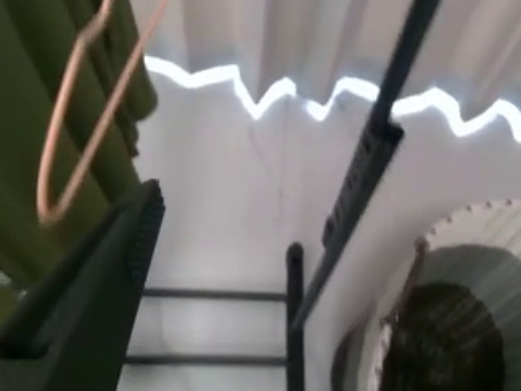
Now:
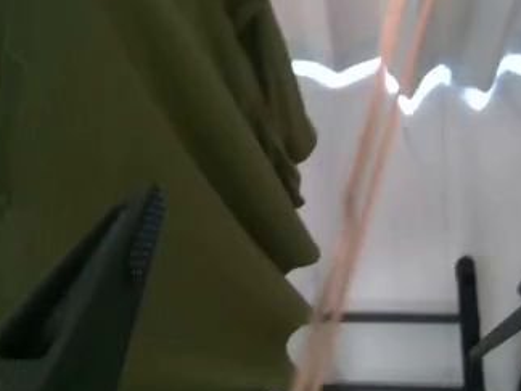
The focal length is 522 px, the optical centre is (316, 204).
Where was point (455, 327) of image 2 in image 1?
[282, 305]
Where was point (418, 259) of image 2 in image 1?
[253, 245]
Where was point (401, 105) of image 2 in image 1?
[248, 109]
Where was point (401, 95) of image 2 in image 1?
[248, 100]
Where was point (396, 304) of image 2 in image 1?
[229, 284]
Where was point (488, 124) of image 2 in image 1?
[325, 133]
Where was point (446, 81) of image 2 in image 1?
[291, 93]
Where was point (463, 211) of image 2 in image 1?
[297, 205]
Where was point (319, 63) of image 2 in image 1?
[174, 63]
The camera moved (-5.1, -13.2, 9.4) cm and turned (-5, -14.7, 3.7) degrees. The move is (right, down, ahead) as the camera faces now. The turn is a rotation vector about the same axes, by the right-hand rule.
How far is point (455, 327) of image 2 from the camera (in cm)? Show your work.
Same point in image 1: (282, 305)
Lens distortion: small
Corrected for the turn = (282, 305) rotated by (5, 14.7, -3.7) degrees = (422, 257)
Disparity in y = 257 − 327 = -70 px
Pixels from centre = 257 − 204 = 53 px
Depth = (focal length × move down − pixels from centre × move ahead) / disparity = (522 × (-13.2) − 53 × 9.4) / (-70) = (-6890.4 − 498.2) / (-70) = -7388.6 / (-70) = 105.6 cm
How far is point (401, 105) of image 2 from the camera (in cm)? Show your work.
Same point in image 1: (248, 109)
Lens distortion: small
Corrected for the turn = (248, 109) rotated by (5, 14.7, -3.7) degrees = (375, 61)
Disparity in y = 61 − 105 = -44 px
Pixels from centre = 61 − 204 = -143 px
Depth = (focal length × move down − pixels from centre × move ahead) / disparity = (522 × (-13.2) − (-143) × 9.4) / (-44) = (-6890.4 − (-1344.2)) / (-44) = -5546.2 / (-44) = 126.0 cm
